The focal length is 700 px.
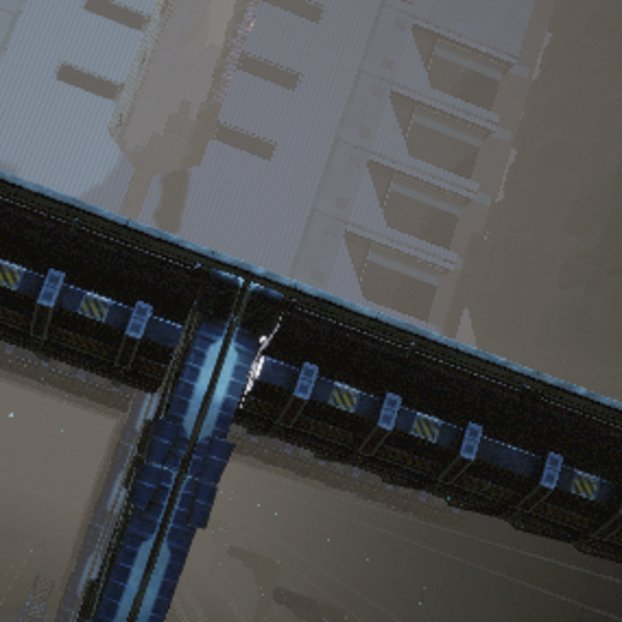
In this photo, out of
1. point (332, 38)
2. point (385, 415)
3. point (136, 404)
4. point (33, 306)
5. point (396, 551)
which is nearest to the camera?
point (33, 306)

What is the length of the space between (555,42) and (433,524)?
172 feet

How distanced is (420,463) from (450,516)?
1702 centimetres

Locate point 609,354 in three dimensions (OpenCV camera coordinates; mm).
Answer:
(18192, 2997, 48503)

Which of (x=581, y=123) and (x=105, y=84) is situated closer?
(x=105, y=84)

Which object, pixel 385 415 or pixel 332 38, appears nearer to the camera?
pixel 385 415

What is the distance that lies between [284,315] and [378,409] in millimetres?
2019

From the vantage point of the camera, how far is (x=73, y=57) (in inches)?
2014

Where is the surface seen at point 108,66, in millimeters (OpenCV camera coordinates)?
(-15548, -18310, 51846)

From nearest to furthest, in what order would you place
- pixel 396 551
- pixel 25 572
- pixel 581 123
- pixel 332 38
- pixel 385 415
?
pixel 385 415, pixel 396 551, pixel 25 572, pixel 332 38, pixel 581 123

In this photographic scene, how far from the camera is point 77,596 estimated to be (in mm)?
22392

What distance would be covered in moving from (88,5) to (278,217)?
71.2ft

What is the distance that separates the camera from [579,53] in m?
62.8

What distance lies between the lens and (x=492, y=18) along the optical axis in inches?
2433

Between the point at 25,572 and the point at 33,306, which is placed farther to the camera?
the point at 25,572

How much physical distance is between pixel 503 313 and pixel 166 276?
5179 cm

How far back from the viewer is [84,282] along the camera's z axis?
10112mm

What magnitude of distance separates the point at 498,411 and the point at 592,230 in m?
44.4

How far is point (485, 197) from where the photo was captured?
62.5 metres

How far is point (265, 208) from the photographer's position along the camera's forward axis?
53.5 metres

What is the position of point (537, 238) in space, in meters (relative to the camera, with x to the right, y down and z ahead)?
(16.99, -5.38, 59.74)

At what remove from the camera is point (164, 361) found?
10.2 meters

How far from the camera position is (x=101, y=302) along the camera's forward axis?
32.2 feet
